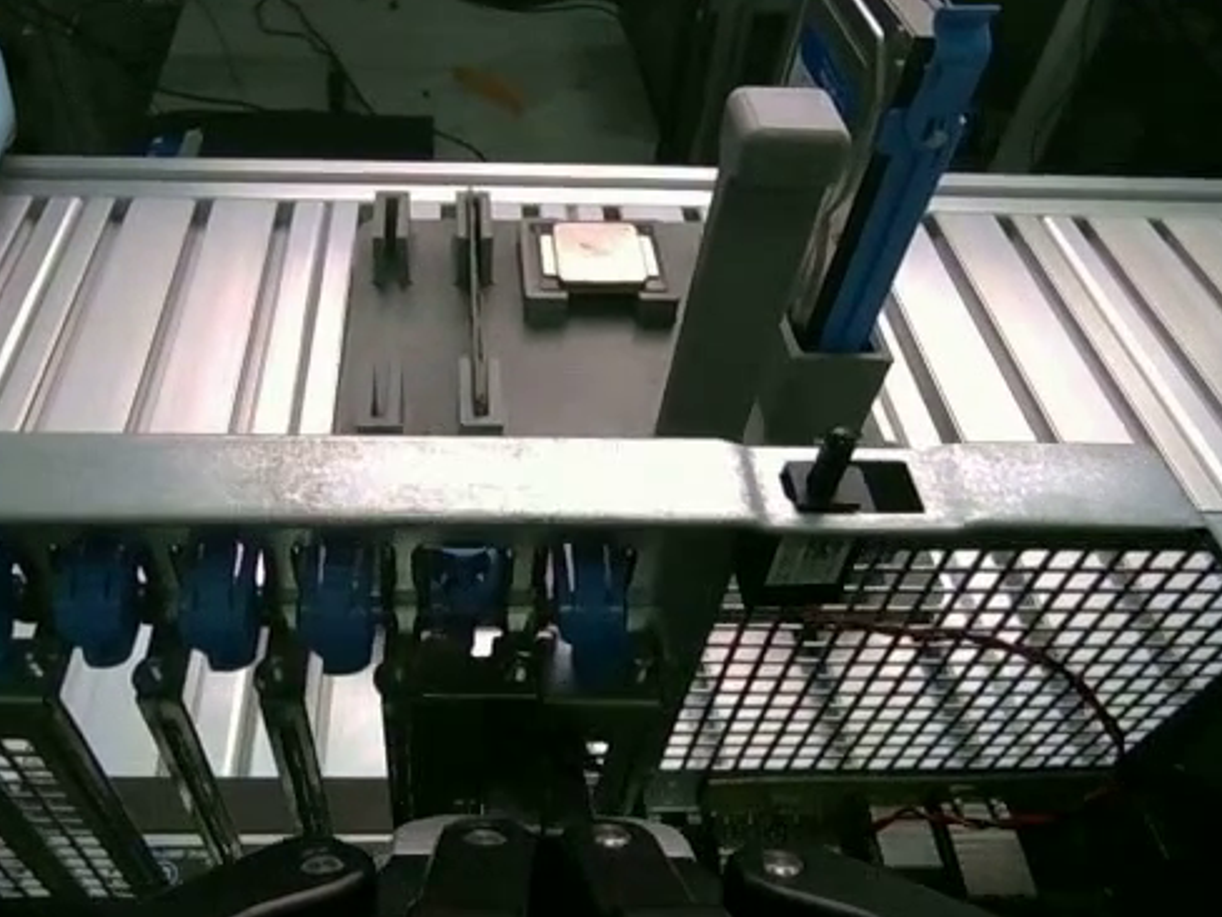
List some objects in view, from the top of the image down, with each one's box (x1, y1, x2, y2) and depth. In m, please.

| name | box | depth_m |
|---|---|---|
| blue plastic clip | [816, 5, 997, 353] | 0.295 |
| square metal chip | [541, 223, 659, 291] | 0.426 |
| gray plastic holder | [744, 318, 891, 446] | 0.361 |
| blue plastic clip | [178, 536, 263, 671] | 0.159 |
| blue plastic clip | [53, 536, 140, 669] | 0.159 |
| blue plastic clip | [551, 541, 634, 686] | 0.161 |
| blue plastic clip | [295, 541, 383, 676] | 0.161 |
| blue plastic clip | [413, 546, 511, 631] | 0.169 |

